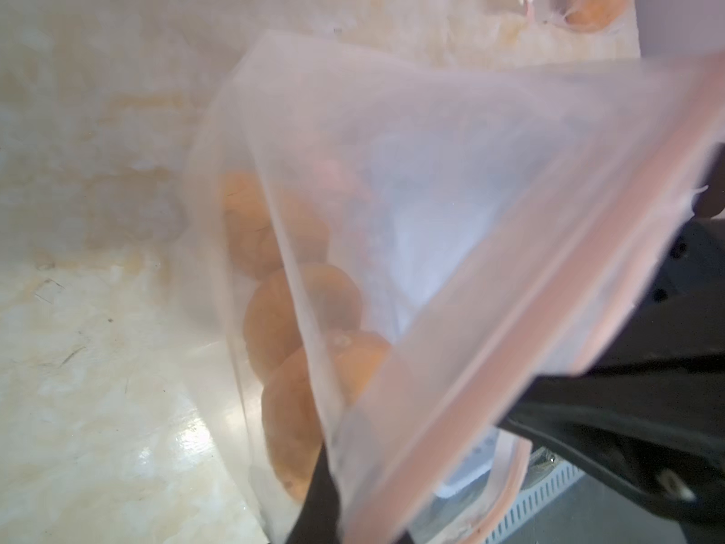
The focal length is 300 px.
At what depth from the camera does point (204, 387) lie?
0.763ft

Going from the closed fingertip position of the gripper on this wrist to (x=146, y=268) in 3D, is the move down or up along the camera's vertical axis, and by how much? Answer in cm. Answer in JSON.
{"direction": "up", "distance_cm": 5.0}

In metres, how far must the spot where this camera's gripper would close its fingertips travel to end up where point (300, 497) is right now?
0.068

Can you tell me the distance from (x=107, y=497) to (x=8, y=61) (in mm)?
279

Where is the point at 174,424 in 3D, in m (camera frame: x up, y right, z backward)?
(-0.107, -0.142, -0.223)

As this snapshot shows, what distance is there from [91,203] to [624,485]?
30.8 centimetres

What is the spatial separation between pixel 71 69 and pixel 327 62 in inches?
7.73

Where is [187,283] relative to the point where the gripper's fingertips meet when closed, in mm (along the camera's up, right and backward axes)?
(39, -129, -130)

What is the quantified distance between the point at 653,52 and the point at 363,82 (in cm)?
62.0

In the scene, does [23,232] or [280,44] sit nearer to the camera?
[23,232]

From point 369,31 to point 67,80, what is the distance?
0.838 ft

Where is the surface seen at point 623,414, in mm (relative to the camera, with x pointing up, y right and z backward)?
(-34, 66, -83)

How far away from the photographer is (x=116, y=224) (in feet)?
0.672

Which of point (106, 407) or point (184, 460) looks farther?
point (184, 460)

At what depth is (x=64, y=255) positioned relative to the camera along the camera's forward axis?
19.2cm

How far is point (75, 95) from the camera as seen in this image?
193mm

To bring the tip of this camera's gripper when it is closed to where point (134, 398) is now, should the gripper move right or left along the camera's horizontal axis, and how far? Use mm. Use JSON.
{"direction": "left", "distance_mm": 159}

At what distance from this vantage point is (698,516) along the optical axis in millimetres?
99

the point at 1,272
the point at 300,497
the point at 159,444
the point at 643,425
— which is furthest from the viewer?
the point at 159,444

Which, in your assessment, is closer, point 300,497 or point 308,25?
point 300,497

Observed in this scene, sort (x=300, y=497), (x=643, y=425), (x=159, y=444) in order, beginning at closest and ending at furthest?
(x=643, y=425), (x=300, y=497), (x=159, y=444)

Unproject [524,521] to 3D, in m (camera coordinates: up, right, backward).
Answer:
(-0.287, 0.198, -0.397)

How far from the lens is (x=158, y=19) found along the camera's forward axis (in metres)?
0.215

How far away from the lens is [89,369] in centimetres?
19.9

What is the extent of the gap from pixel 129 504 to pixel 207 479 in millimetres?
51

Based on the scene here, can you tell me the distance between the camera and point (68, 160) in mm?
192

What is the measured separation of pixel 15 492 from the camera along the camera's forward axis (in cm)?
18.3
